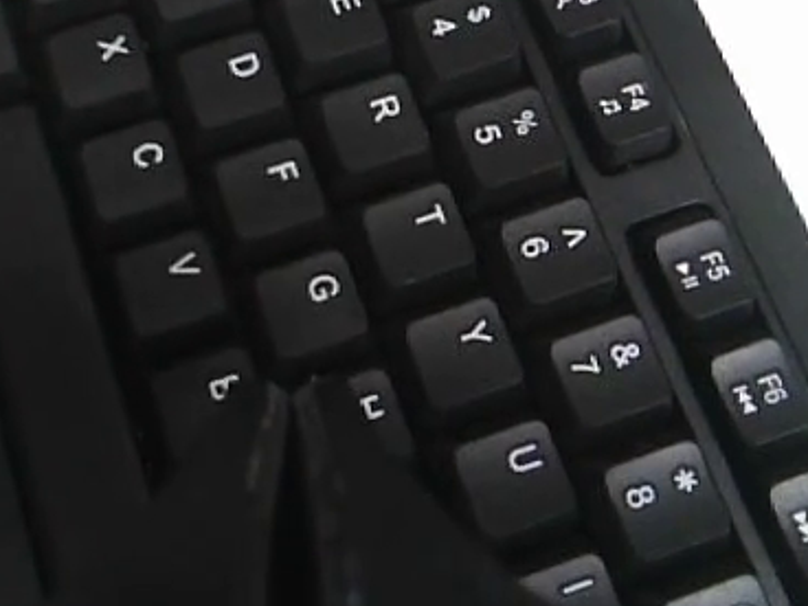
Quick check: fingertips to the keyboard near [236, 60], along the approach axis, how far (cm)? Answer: 7.1cm in the pointing direction.
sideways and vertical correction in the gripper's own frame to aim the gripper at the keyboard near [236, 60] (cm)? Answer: It's 0.7cm left and 3.6cm up in the gripper's frame.
